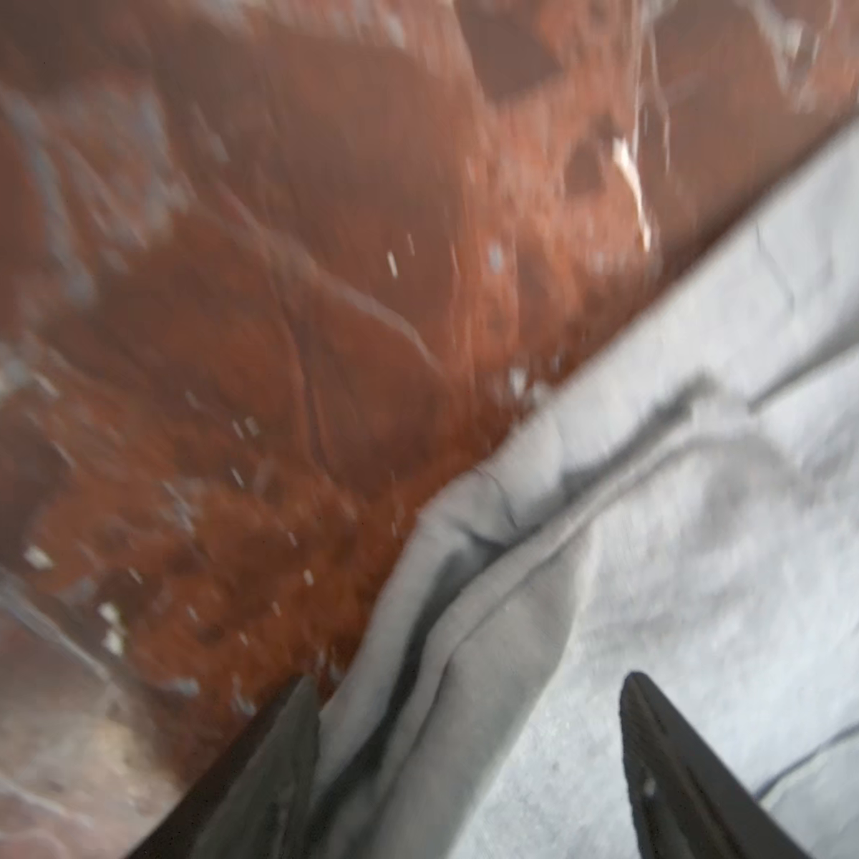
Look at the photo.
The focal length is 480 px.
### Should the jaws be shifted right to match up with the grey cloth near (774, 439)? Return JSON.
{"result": true}

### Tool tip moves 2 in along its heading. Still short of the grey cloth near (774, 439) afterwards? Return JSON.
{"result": true}

